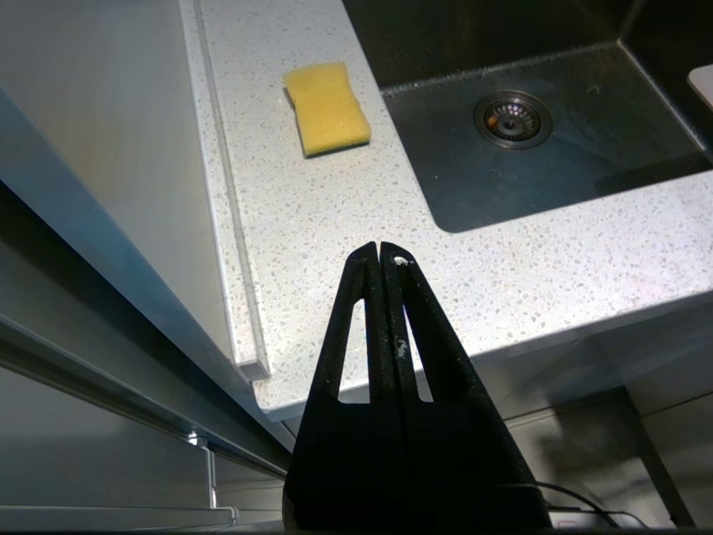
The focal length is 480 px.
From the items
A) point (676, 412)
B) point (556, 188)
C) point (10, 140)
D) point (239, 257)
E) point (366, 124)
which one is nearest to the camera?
point (10, 140)

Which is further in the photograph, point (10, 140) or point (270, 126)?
point (270, 126)

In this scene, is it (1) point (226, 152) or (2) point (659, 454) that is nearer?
(1) point (226, 152)

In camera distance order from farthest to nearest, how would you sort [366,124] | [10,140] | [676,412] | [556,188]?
[676,412]
[556,188]
[366,124]
[10,140]

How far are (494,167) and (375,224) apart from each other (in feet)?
1.26

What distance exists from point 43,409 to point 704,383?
101.3cm

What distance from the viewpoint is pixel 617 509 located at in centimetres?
106.8

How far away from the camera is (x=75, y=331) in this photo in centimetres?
19.5

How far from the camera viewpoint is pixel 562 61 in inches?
30.87

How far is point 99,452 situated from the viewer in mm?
205

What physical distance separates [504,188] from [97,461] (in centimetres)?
61.4

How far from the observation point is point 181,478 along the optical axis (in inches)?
11.26

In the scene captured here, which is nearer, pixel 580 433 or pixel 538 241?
pixel 538 241

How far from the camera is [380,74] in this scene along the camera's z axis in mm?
749

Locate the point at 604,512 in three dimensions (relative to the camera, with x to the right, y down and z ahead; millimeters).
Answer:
(536, 530, 1044)

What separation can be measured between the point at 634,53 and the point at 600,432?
82.4cm

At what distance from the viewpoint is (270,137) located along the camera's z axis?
1.447 feet

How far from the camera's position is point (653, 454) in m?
1.08

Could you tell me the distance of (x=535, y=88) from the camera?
76.5 centimetres

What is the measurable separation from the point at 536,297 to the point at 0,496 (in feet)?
1.12

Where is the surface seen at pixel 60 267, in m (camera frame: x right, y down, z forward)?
(-0.121, 0.000, 0.193)

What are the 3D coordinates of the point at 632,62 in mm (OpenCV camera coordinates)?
(437, -326, 776)

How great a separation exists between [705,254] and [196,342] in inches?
15.30
